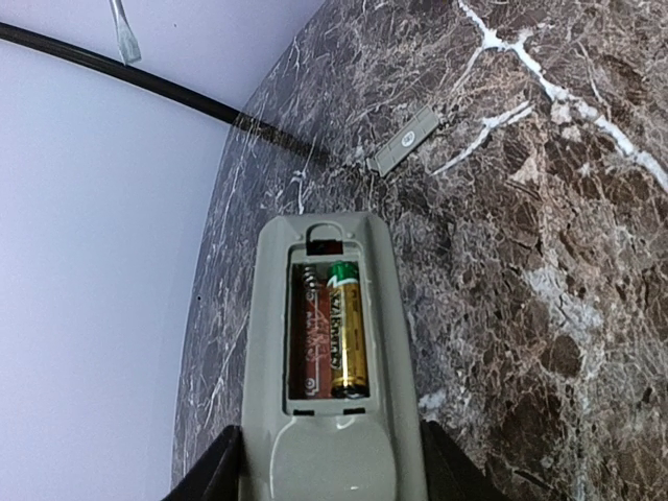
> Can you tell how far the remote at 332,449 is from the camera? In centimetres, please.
About 7.7 centimetres
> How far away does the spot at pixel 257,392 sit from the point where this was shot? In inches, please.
About 3.6 inches
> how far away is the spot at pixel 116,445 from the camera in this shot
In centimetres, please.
About 46.2 centimetres
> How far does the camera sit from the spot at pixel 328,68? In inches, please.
About 15.3 inches
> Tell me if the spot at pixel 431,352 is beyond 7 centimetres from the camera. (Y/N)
Y
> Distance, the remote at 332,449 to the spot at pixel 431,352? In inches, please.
About 4.0 inches
